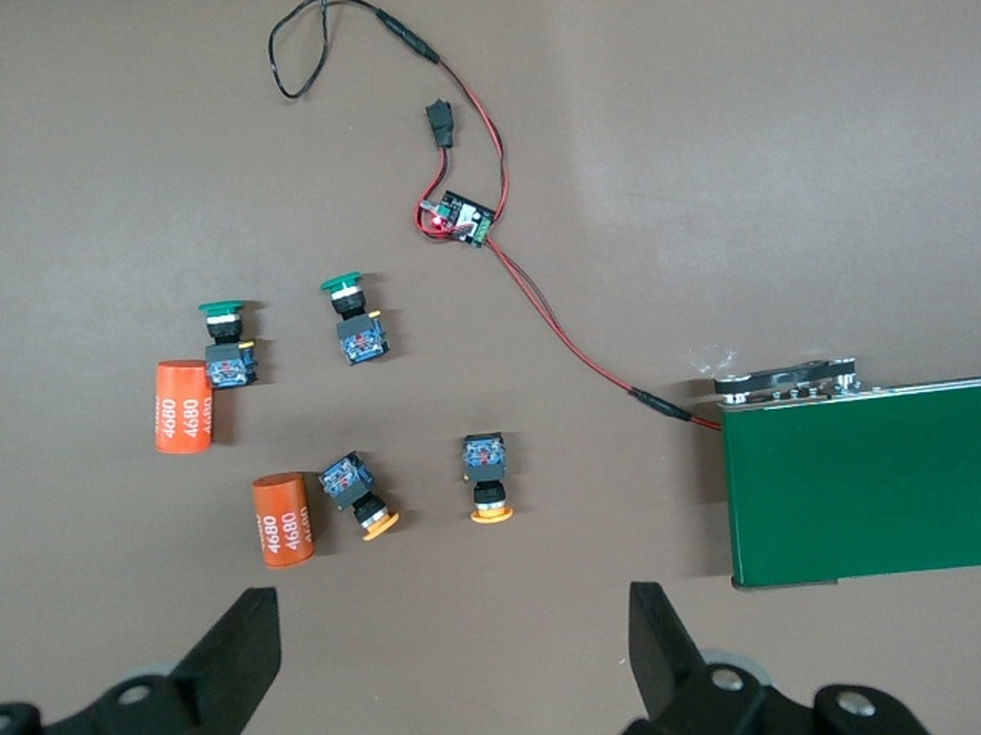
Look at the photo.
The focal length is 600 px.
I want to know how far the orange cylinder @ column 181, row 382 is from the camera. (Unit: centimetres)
About 52.9 cm from the camera.
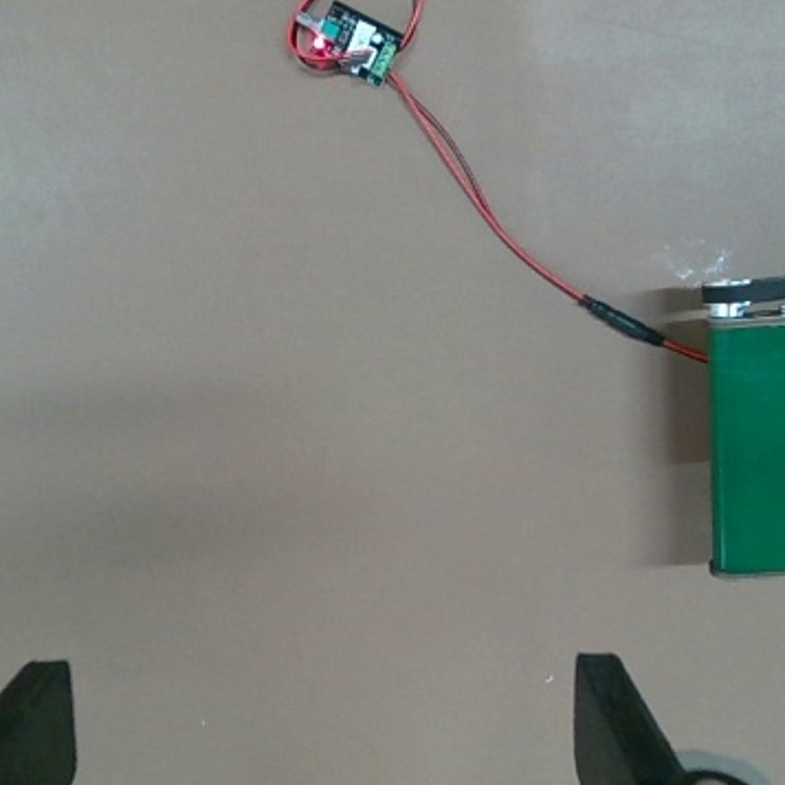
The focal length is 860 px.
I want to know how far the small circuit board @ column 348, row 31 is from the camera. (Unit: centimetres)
About 52.5 cm from the camera.
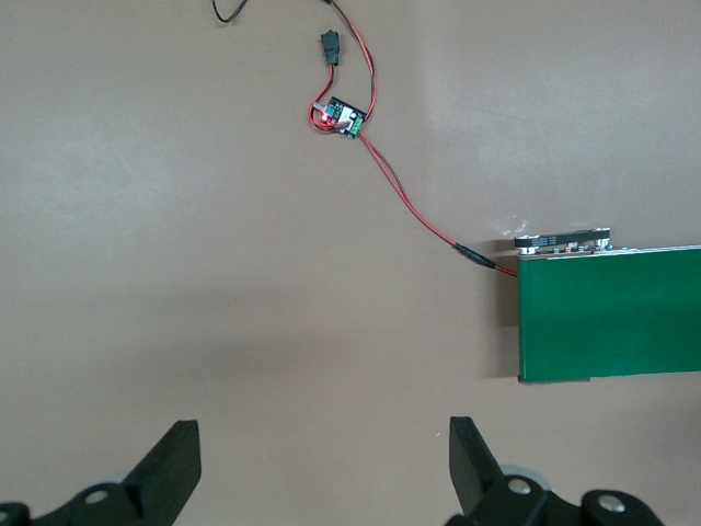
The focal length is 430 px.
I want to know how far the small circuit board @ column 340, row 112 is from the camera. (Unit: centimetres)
About 52.8 cm from the camera.
